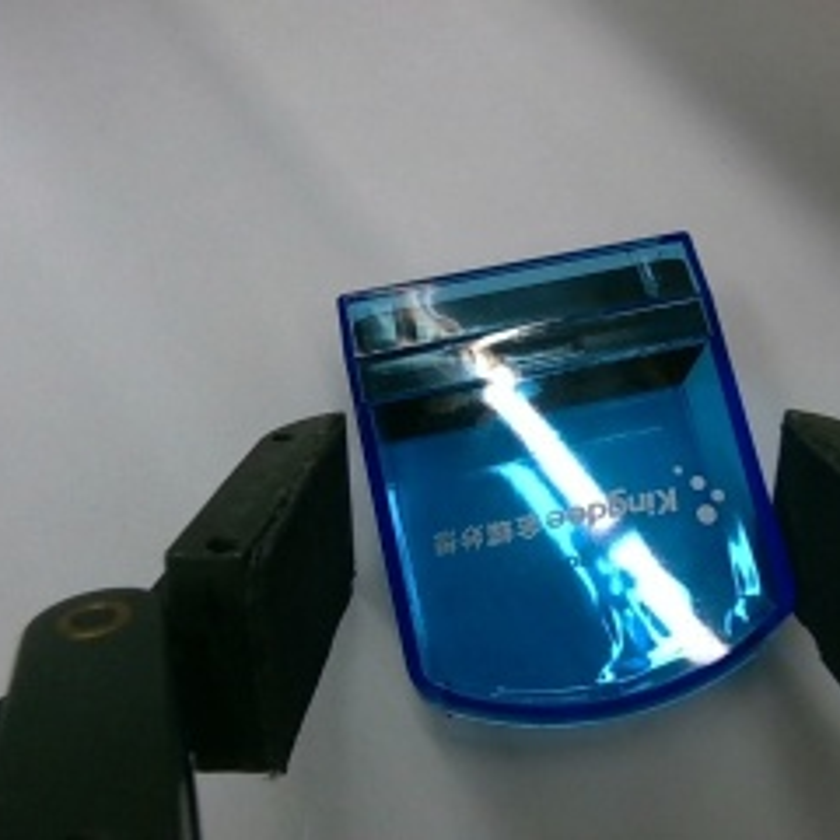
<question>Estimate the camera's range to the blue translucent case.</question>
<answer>approximately 9.2 centimetres</answer>
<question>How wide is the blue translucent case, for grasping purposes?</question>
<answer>approximately 4.4 centimetres</answer>
